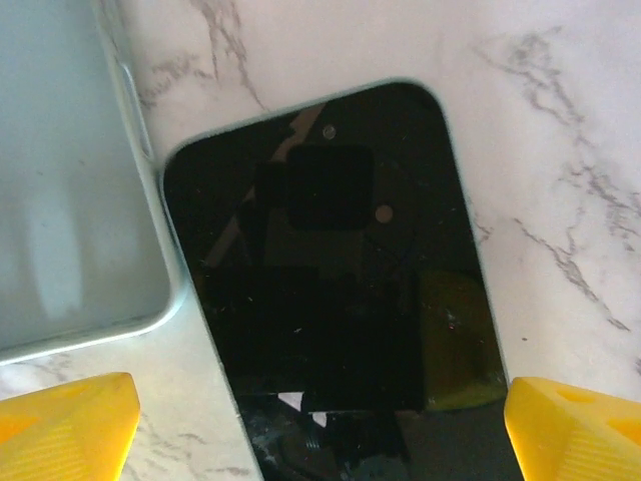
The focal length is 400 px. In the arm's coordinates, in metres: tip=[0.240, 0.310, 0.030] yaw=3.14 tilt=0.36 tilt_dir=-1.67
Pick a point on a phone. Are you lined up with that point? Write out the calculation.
Phone: at (331, 291)
Spot straight below the gripper: (321, 380)
Offset right in the image ≈ 0.002 m
Offset up in the image ≈ 0.024 m
Image right, in the arm's axes = (cos(yaw), sin(yaw)) = (cos(3.14), sin(3.14)) = (-1.000, 0.002)
Image up, in the arm's axes = (-sin(yaw), cos(yaw)) = (-0.002, -1.000)
Move = offset right * image right + offset up * image up = 0.002 * (-1.000, 0.002) + 0.024 * (-0.002, -1.000) = (-0.002, -0.024) m
Target = tip + move = (0.240, 0.310) + (-0.002, -0.024) = (0.238, 0.286) m
Distance to move = sqrt((-0.002)^2 + (-0.024)^2) = 0.024 m
Lined up (within 0.02 m)? 0.024 >= 0.02, so no
